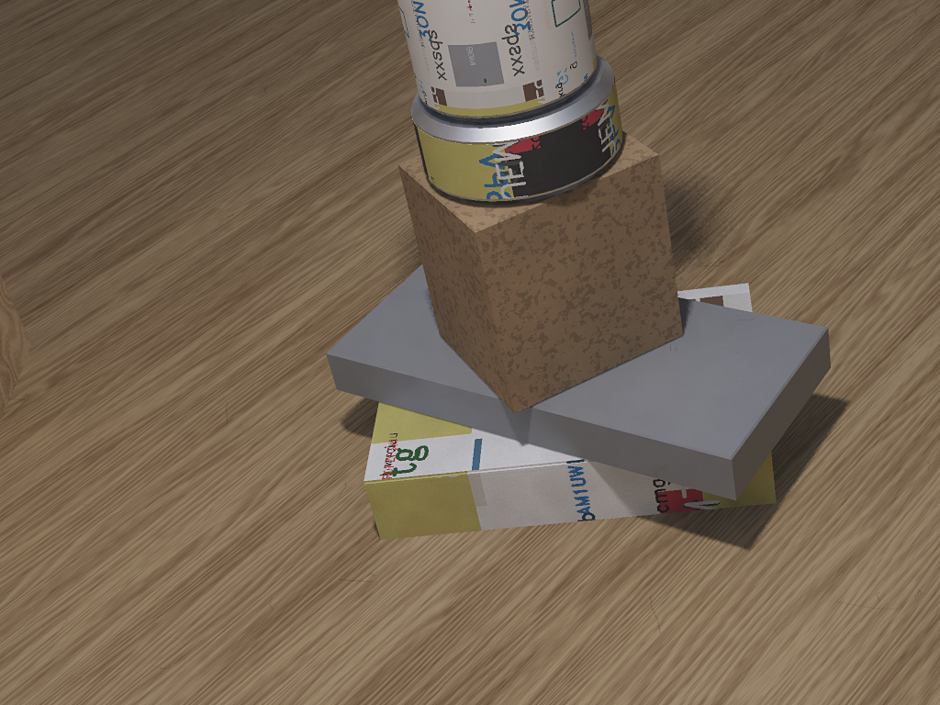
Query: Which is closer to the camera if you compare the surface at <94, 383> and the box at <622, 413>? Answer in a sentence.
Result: The box at <622, 413> is closer to the camera.
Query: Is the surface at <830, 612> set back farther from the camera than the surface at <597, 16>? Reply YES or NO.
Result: NO
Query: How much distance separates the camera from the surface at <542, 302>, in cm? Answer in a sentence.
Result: I'd estimate 63.7 cm.
